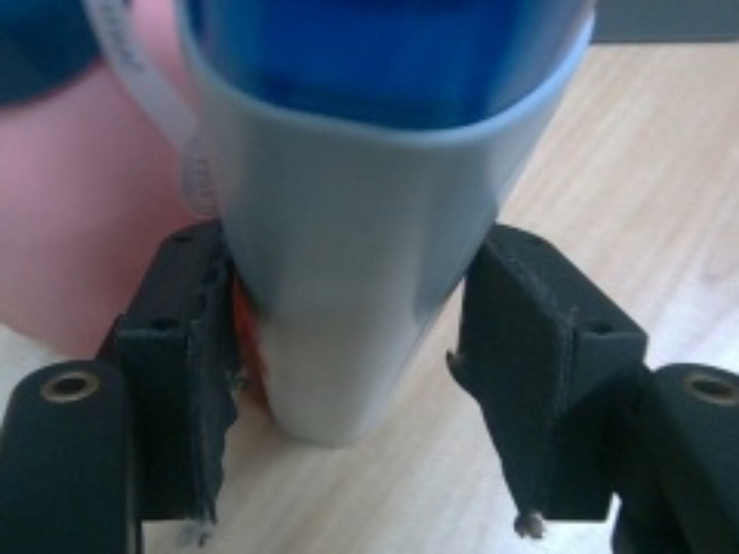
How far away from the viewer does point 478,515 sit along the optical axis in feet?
0.588

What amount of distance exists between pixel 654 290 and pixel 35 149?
0.177m

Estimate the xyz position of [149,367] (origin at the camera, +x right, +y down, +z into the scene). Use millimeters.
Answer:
(-25, 10, 73)

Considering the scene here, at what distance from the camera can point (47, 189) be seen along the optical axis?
0.095 meters

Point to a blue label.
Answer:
(401,20)

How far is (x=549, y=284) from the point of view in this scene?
8.7cm

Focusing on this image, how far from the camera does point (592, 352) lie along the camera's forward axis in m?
0.077

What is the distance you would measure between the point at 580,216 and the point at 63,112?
16.5cm

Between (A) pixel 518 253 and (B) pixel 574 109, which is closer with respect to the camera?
(A) pixel 518 253

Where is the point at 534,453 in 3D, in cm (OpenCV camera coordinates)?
(2.0, 2.2, 8.5)

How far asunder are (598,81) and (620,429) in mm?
181

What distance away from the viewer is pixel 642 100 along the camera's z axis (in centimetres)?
23.3

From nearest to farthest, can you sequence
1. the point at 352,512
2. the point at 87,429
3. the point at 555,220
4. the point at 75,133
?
the point at 87,429
the point at 75,133
the point at 352,512
the point at 555,220

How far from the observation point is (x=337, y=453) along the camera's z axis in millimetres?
181

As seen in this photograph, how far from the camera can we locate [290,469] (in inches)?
7.02

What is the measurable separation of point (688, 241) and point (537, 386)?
0.502 ft

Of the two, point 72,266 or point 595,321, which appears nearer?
point 595,321

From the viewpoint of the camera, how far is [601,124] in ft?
0.746
